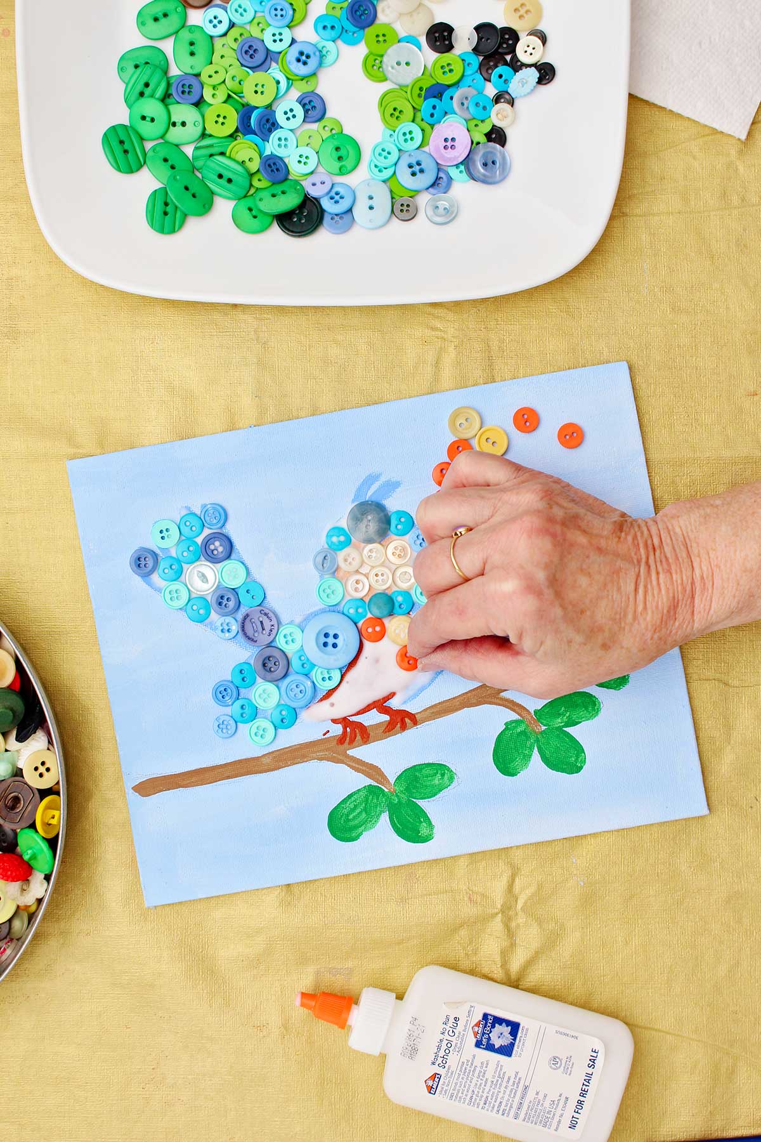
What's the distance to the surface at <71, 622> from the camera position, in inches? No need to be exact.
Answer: 21 in
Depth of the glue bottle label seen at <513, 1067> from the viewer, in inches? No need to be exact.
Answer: 19 in
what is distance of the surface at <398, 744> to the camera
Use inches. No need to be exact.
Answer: 20 in
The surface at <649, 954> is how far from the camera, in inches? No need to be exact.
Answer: 20 in
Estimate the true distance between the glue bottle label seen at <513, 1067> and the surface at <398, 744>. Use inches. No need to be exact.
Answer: 6 in
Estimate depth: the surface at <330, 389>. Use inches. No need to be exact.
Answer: 21 in
